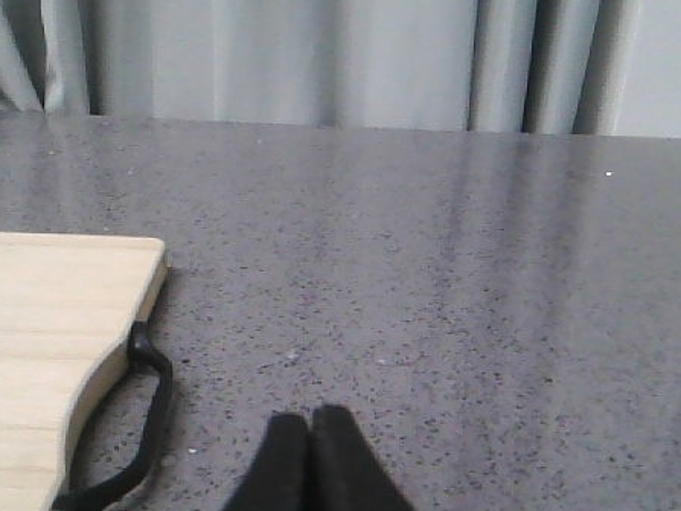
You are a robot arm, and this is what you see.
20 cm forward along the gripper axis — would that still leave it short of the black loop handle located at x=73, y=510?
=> no
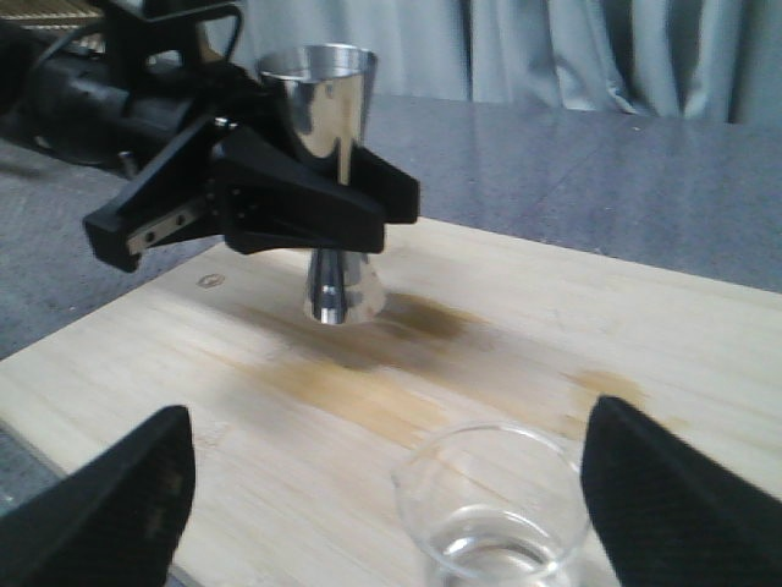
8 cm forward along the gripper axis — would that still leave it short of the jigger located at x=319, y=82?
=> yes
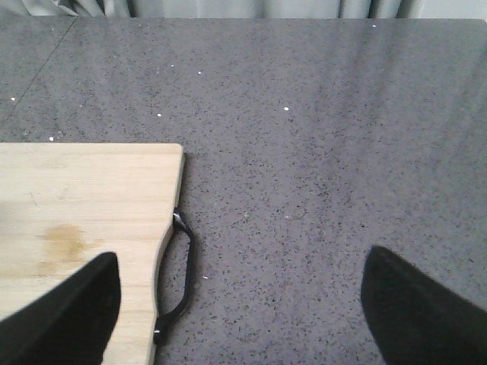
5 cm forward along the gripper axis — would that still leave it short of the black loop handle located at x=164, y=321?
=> yes
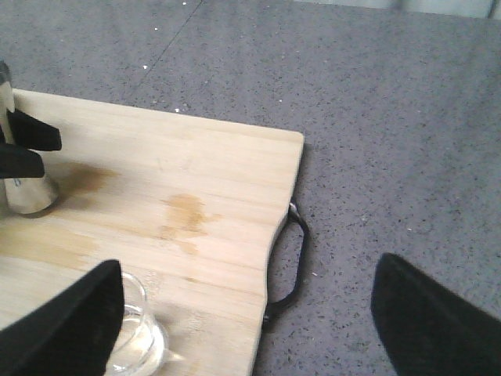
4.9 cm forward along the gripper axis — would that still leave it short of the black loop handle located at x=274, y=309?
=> yes
